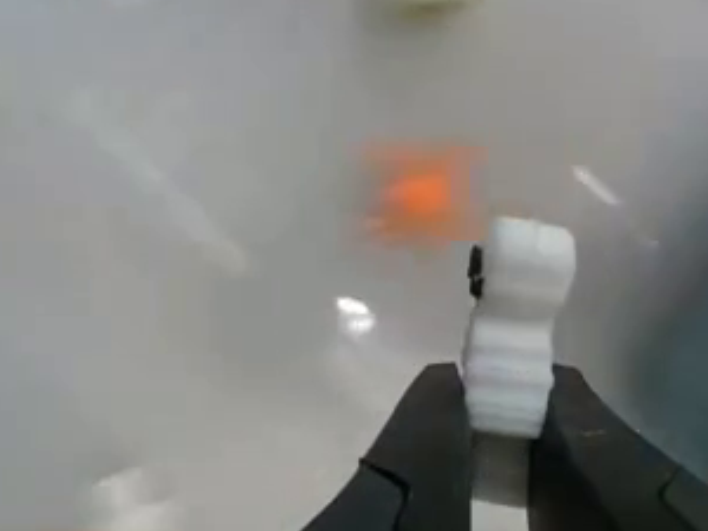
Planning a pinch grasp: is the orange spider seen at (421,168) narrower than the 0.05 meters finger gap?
yes
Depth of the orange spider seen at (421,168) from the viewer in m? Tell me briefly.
I'd estimate 0.200 meters.
